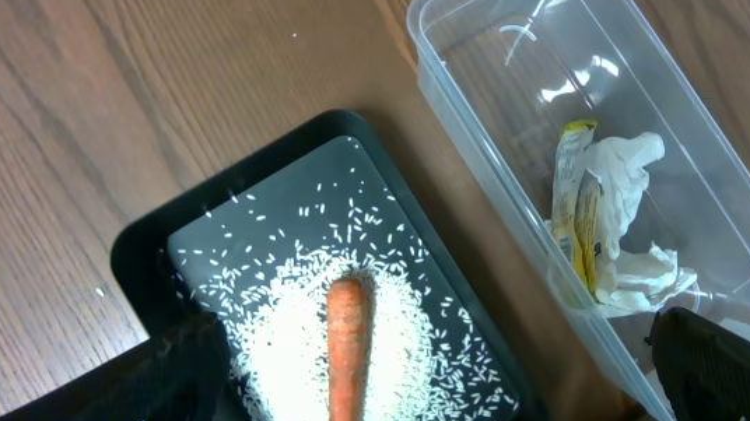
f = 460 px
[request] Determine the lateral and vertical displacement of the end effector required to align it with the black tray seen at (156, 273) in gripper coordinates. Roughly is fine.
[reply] The alignment correction needed for the black tray seen at (156, 273) in the gripper's frame is 20 centimetres left and 13 centimetres down.
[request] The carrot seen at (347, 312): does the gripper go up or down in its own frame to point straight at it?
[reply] For pointing at the carrot seen at (347, 312), the required vertical shift in gripper coordinates is down.
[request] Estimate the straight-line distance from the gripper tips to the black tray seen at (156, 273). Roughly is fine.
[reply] The fingertips are 30 centimetres from the black tray seen at (156, 273).
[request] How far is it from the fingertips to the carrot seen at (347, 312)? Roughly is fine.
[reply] 23 centimetres in a straight line.
